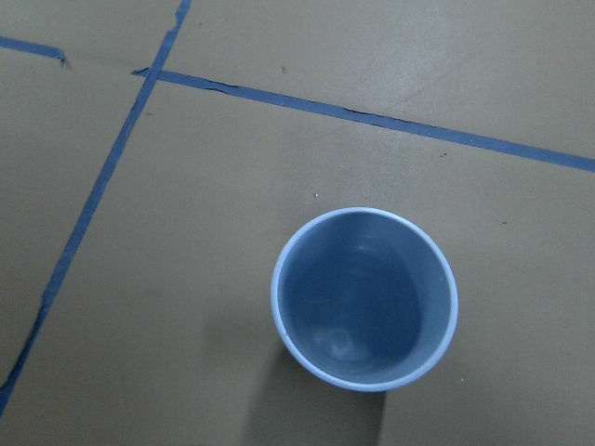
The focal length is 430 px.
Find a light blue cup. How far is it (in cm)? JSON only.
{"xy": [364, 301], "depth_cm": 27.1}
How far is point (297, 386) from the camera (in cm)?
26.6
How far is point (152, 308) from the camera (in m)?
0.286
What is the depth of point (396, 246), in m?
0.212
